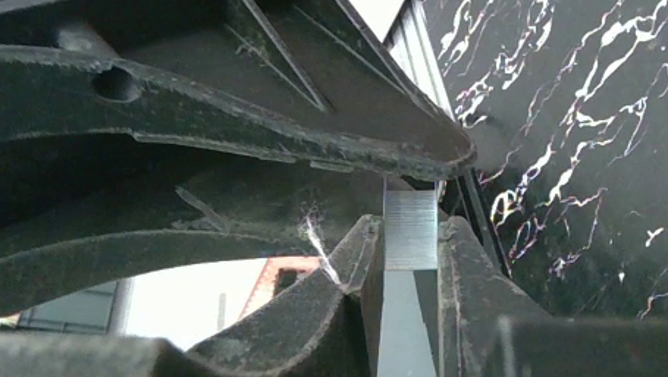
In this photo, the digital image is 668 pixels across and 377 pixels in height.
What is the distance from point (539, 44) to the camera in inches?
20.60

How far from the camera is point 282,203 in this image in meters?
0.17

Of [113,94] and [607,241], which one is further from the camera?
[607,241]

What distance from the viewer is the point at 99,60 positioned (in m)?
0.14

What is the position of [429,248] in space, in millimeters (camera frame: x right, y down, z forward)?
(23, 14, 149)

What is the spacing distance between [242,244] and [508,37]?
0.47 metres

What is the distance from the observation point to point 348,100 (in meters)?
0.15

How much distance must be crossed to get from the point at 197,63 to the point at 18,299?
0.247ft

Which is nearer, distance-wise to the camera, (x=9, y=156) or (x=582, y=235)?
(x=9, y=156)

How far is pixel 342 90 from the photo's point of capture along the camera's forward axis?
157 mm

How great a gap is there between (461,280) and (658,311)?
0.31m

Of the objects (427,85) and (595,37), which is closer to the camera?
(595,37)

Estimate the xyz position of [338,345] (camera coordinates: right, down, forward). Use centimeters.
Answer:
(0.1, 1.9, 8.0)

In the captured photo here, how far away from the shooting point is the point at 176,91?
143mm

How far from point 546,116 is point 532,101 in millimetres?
30

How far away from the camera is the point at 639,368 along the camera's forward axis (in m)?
0.03

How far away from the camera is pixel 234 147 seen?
0.15 metres

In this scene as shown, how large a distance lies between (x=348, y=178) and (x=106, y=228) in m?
0.06

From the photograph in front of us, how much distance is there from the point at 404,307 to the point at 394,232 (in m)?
0.52

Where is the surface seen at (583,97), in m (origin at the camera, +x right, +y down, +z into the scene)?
(0.187, -0.068, 0.453)

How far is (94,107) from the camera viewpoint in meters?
0.14

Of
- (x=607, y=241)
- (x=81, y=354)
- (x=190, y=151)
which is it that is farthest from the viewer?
(x=607, y=241)

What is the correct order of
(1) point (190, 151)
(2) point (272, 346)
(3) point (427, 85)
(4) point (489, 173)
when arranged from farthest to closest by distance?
(3) point (427, 85) > (4) point (489, 173) > (1) point (190, 151) > (2) point (272, 346)
